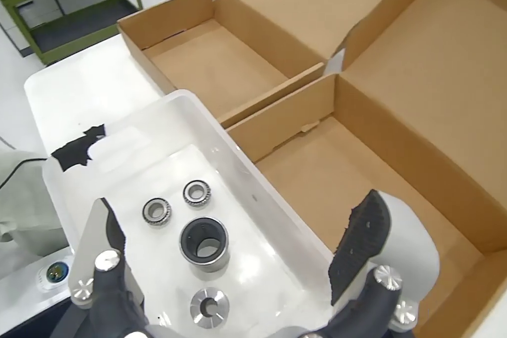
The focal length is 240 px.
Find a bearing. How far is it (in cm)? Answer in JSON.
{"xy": [157, 212], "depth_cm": 32.9}
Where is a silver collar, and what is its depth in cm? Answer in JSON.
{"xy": [208, 307], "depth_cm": 24.3}
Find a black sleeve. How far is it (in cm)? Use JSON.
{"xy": [204, 245], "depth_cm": 29.8}
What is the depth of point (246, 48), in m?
0.47
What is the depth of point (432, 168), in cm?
29.2
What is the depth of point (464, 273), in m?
0.28
